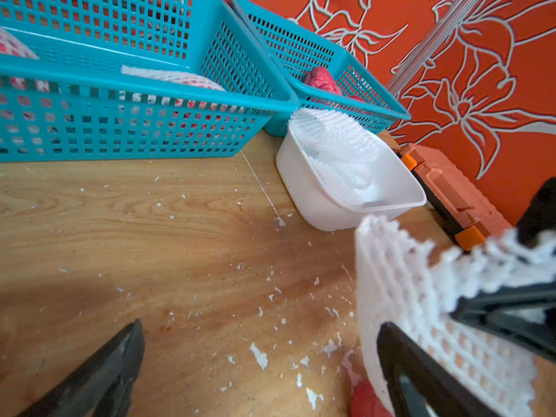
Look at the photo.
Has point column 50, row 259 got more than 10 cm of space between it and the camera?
yep
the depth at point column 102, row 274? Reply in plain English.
Maybe 16.9 cm.
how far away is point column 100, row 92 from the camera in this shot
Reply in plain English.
Roughly 15.2 cm.
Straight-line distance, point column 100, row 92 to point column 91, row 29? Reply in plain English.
22.3 cm or so.
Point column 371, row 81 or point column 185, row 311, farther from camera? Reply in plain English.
Point column 371, row 81 is further.
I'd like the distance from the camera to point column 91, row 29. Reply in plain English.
It's 27.8 cm away.
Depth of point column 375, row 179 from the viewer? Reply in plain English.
Roughly 46.8 cm.
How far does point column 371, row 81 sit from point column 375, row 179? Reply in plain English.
24.9 cm or so.
